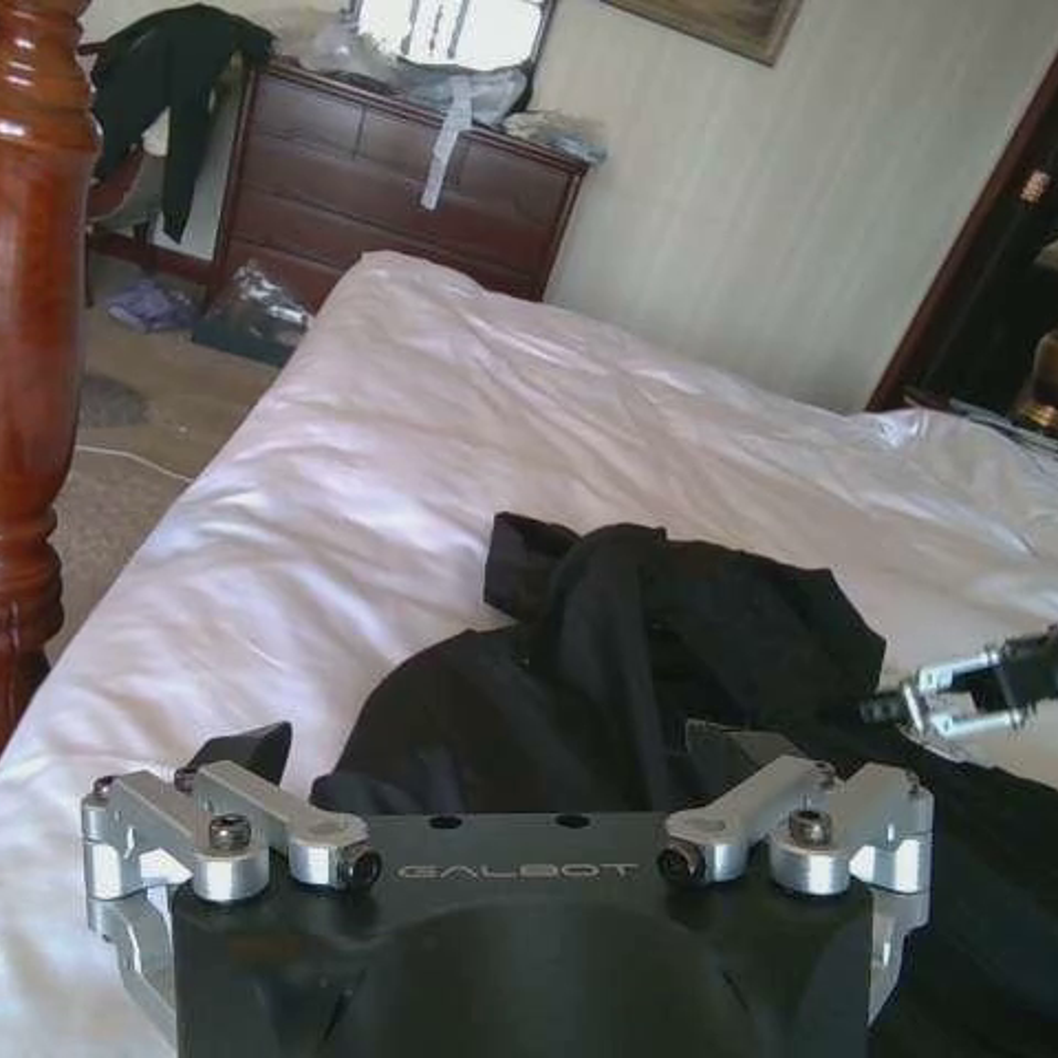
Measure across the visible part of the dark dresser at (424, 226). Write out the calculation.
True size ≈ 113.7 cm
Edges: (232, 163), (552, 268)
Size in the image = √((552 - 232)² + (268 - 163)²) = 337 px
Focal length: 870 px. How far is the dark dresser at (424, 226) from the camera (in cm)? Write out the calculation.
Depth = focal length · true size / size in the image = 870 · 113.7 / 337 = 293.5 cm
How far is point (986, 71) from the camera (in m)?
3.182
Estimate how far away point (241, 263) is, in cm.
303.5
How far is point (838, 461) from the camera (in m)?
1.323
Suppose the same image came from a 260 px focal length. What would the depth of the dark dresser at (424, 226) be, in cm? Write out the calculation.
Depth = focal length · true size / size in the image = 260 · 113.7 / 337 = 87.7 cm
